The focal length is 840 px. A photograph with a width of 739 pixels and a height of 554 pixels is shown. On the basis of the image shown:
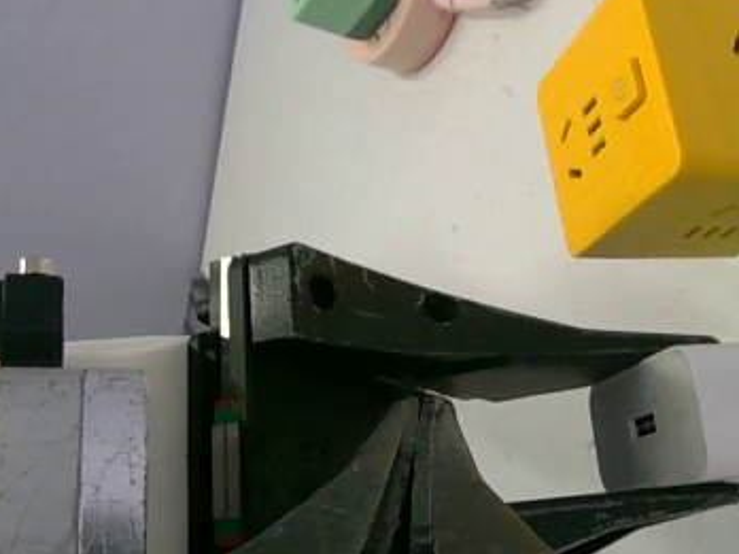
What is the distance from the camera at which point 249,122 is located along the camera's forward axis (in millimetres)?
741

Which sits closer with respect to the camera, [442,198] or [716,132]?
[716,132]

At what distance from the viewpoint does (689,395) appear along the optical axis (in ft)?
0.610

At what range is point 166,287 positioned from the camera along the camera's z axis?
840mm

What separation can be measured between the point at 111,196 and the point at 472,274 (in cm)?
46.6

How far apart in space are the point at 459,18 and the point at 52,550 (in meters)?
0.393

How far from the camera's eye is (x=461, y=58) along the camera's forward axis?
451 millimetres

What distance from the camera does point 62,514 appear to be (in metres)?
0.119

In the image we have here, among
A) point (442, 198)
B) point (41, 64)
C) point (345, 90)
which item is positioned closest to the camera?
point (442, 198)

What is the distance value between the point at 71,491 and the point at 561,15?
325 millimetres

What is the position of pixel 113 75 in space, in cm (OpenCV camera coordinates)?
(-22.1, -17.5, 76.0)

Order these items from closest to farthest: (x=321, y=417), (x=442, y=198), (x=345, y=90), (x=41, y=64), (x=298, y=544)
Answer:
(x=298, y=544) < (x=321, y=417) < (x=442, y=198) < (x=345, y=90) < (x=41, y=64)

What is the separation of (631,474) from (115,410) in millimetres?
136

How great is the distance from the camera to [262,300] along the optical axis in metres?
0.178

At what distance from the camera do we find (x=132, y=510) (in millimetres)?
123

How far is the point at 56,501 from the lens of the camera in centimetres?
12.0

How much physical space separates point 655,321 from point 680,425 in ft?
0.437

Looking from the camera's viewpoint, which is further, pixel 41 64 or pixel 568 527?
pixel 41 64

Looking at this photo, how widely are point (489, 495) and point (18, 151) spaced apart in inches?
28.80

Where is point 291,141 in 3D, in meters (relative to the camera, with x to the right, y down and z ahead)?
(-0.058, -0.103, 0.654)

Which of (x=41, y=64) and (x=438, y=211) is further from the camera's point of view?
(x=41, y=64)

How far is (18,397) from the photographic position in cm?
12.3

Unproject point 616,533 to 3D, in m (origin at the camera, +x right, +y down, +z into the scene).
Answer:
(0.065, 0.068, 0.211)
